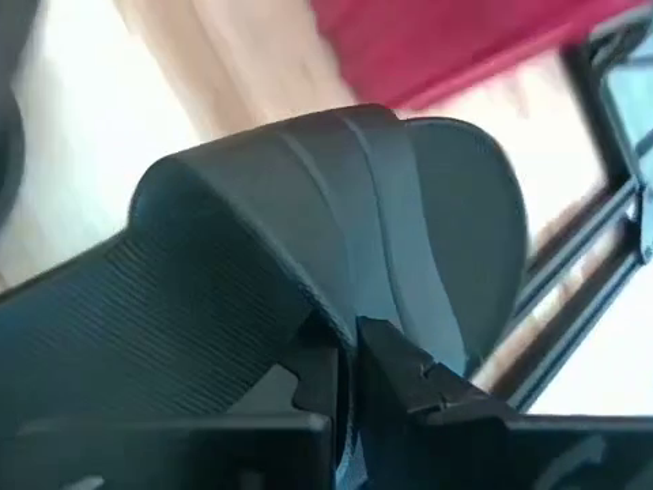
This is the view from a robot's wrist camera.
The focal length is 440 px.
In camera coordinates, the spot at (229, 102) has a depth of 25 cm.
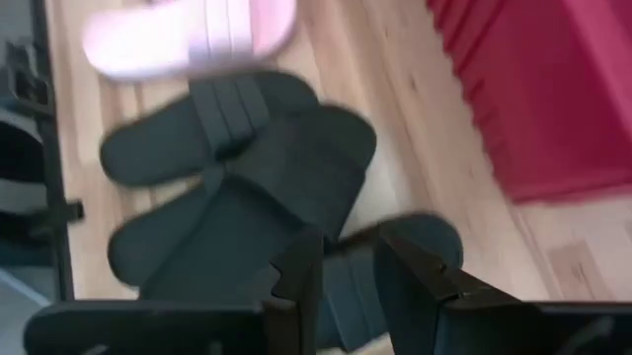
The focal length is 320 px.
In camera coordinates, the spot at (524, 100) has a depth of 25 cm.
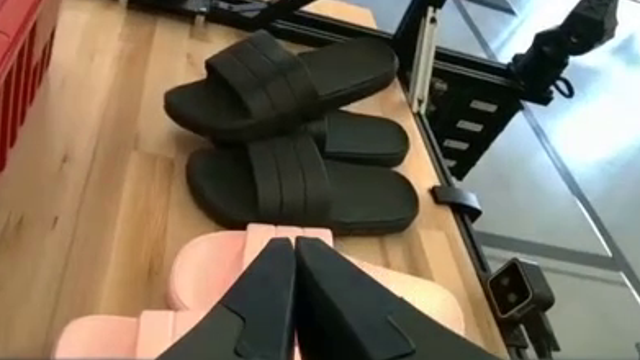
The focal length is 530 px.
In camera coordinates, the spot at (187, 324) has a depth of 35 cm.
